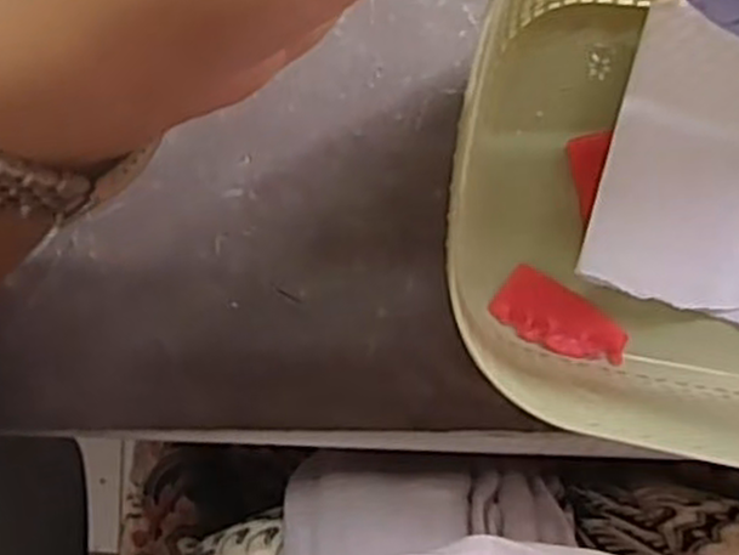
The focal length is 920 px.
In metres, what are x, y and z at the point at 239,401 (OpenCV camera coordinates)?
(-0.039, 0.037, 0.278)

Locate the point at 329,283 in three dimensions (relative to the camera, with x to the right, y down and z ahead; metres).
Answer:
(-0.012, 0.002, 0.278)

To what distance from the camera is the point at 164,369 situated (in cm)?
27.8

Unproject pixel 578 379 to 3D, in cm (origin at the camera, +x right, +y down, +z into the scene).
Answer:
(5.5, 2.7, 24.7)

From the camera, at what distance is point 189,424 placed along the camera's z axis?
0.278m

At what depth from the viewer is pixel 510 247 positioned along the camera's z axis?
0.272 metres

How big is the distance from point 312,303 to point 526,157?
0.252 feet

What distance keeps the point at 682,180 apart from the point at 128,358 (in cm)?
17.1

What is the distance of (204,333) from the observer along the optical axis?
278 millimetres

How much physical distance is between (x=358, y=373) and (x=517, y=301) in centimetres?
5.2

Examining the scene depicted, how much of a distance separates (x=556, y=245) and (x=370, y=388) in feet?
0.229

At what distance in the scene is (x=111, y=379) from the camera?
10.96 inches

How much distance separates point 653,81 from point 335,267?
0.344 feet

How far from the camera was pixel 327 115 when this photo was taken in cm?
27.5

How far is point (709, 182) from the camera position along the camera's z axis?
262 mm

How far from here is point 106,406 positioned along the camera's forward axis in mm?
279

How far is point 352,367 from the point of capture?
0.913 ft

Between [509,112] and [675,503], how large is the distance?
124 mm
